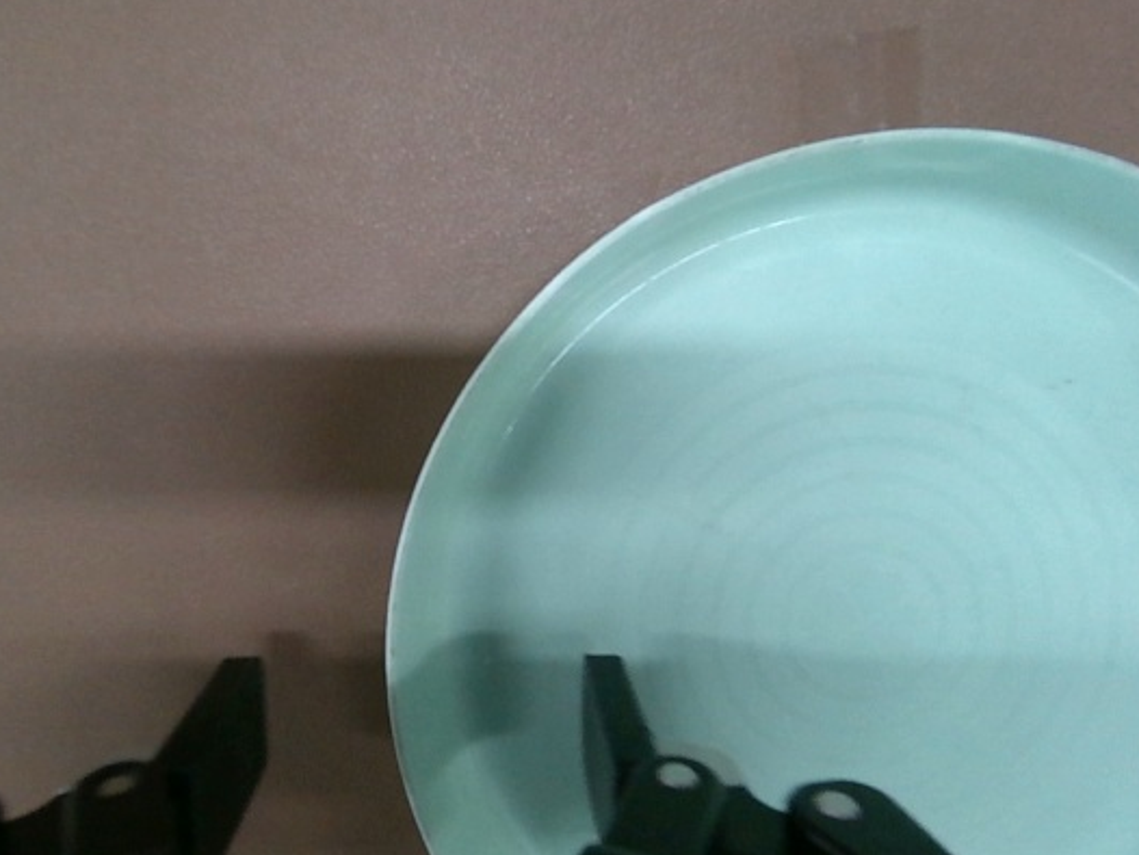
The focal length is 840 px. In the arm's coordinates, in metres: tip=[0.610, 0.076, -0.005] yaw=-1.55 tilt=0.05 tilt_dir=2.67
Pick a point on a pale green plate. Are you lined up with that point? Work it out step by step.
Pale green plate: pixel (808, 451)
Where the gripper would land: (419, 696)
Gap right in the picture ≈ 0.075 m
Gap up in the picture ≈ 0.047 m
Picture right, in the arm's axes = (cos(yaw), sin(yaw)) = (cos(-1.55), sin(-1.55)) = (0.021, -1.000)
Picture up, in the arm's axes = (-sin(yaw), cos(yaw)) = (1.000, 0.021)
Move = gap right × picture right + gap up × picture up = 0.075 × (0.021, -1.000) + 0.047 × (1.000, 0.021) = (0.049, -0.074) m
New position = tip + move = (0.610, 0.076) + (0.049, -0.074) = (0.659, 0.002) m
Distance to move = √(0.049² + (-0.074)²) = 0.089 m
Lined up (within 0.02 m)? 0.089 ≥ 0.02, so no
